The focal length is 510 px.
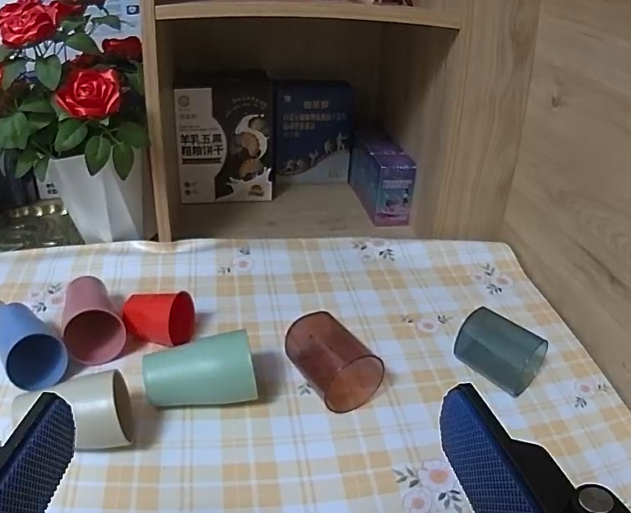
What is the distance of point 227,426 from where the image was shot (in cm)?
47.1

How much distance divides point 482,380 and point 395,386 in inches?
4.21

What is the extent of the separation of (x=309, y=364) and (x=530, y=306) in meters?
0.367

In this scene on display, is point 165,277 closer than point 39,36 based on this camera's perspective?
No

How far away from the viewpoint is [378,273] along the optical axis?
2.389 feet

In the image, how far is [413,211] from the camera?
88.6 cm

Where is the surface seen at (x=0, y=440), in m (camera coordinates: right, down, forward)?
(-0.308, 0.184, 0.412)

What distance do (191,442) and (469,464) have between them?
40.3 centimetres

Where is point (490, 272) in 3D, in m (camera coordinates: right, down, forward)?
(0.271, 0.023, 0.753)

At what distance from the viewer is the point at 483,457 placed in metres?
0.093

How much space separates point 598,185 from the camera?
0.577 m

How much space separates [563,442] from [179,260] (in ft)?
1.800

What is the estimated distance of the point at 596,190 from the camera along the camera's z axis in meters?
0.580

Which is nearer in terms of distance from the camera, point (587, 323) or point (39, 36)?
point (39, 36)

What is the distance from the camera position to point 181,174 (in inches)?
35.47

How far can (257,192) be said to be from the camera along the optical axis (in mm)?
947

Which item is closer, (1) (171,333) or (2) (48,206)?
(1) (171,333)

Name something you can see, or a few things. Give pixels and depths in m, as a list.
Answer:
- brown cup [333,361]: 0.476 m
- grey-green cup [500,351]: 0.523 m
